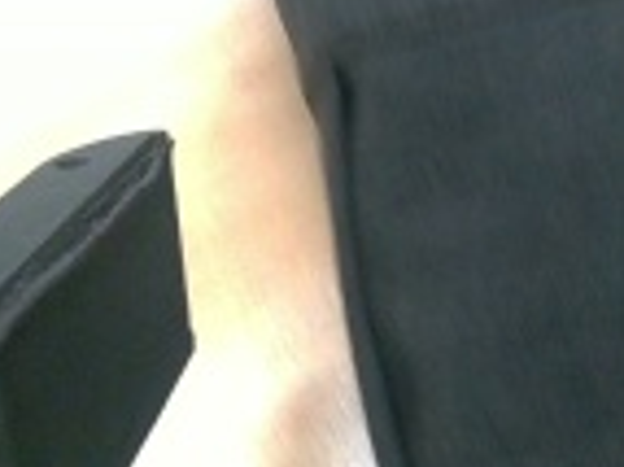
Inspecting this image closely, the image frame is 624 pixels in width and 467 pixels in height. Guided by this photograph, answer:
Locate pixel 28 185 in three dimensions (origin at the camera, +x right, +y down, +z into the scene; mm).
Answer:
(-26, -5, 93)

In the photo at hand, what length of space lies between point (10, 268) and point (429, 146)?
8.4 centimetres

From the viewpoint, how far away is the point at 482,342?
0.455 feet

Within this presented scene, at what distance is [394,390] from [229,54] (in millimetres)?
65

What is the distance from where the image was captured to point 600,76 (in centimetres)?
14.9

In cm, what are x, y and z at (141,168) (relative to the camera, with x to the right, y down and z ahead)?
(-1.6, -0.7, 9.8)

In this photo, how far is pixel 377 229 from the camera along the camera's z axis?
0.144 meters

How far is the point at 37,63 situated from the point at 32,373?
0.105m

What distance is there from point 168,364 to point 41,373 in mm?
24

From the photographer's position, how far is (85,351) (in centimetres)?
8.5

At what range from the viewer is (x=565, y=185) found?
0.469ft

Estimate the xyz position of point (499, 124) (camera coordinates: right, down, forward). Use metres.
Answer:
(0.030, -0.018, 0.149)

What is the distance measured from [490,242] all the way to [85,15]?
8.4 cm

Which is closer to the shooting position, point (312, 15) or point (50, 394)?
point (50, 394)

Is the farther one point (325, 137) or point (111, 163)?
point (325, 137)

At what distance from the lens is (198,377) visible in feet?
0.461

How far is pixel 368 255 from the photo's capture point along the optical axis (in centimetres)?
14.3

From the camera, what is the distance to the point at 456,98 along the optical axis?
0.498ft

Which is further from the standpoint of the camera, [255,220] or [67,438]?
[255,220]

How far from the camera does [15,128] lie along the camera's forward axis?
16.6cm
